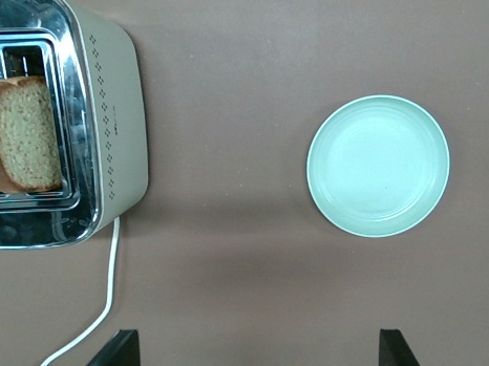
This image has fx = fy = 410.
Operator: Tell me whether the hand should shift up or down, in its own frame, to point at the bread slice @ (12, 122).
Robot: Up.
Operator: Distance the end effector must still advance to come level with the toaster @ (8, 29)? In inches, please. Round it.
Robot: Around 8in.
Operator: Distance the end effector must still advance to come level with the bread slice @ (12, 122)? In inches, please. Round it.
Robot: Around 8in.
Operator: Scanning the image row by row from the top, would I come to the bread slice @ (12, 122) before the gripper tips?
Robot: Yes.
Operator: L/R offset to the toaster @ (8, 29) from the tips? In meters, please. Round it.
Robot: 0.24m to the left.
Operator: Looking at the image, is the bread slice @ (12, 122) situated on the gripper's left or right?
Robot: Left.
